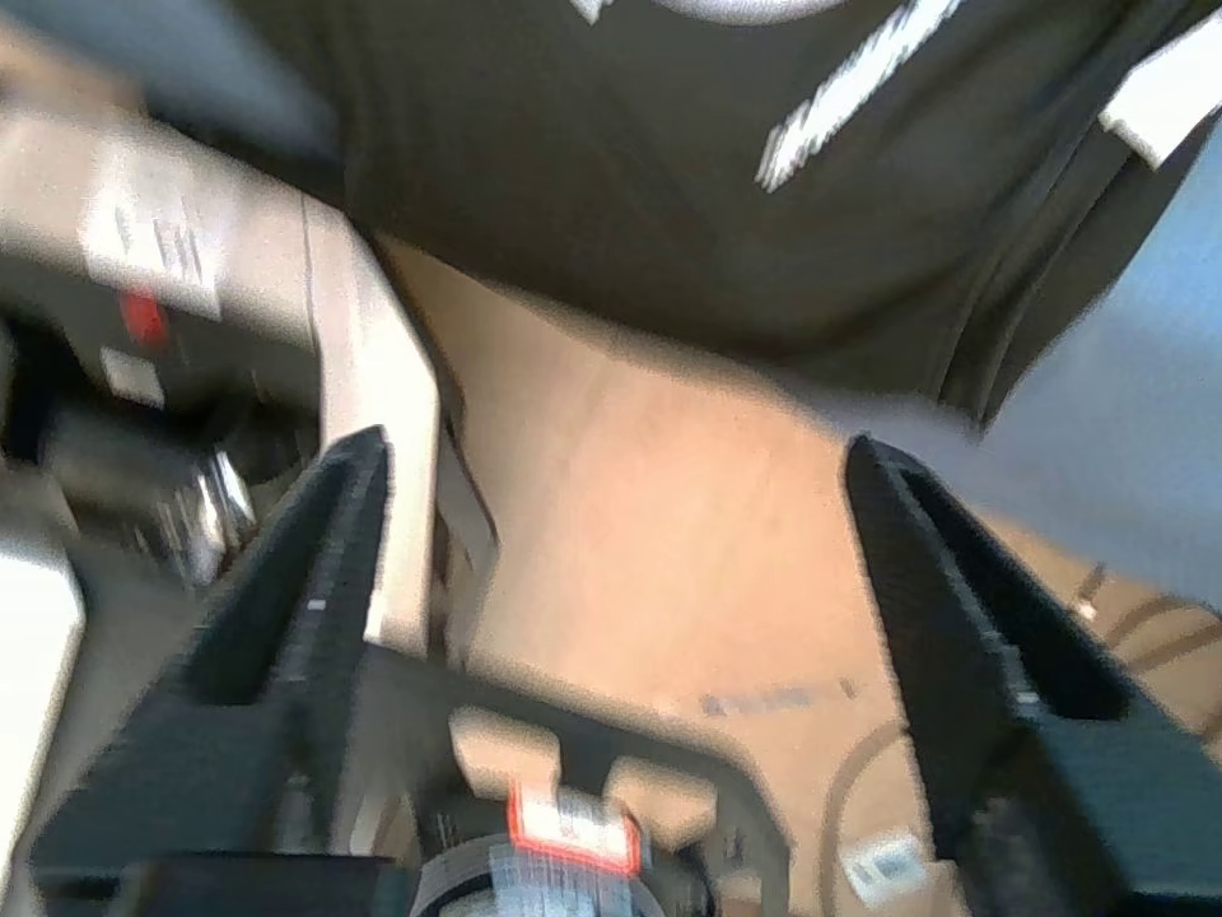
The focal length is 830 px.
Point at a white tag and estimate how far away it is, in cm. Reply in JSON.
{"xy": [1178, 87], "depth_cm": 24.9}
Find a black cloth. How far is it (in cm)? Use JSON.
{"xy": [555, 135], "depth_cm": 28.8}
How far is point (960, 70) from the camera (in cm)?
24.6
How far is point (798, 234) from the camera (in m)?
0.287
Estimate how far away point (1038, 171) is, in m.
0.256
